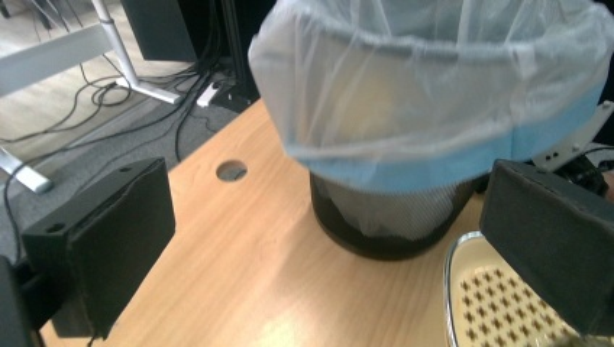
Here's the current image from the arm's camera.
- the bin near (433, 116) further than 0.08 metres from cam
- Yes.
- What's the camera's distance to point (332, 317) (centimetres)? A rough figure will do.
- Approximately 33 centimetres.
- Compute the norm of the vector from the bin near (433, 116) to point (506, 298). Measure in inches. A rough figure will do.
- That's roughly 6 inches.
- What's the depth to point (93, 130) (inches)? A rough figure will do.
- Estimated at 64 inches.
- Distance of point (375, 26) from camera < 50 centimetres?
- Yes.
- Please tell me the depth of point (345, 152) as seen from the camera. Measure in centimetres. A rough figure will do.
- 25 centimetres, roughly.
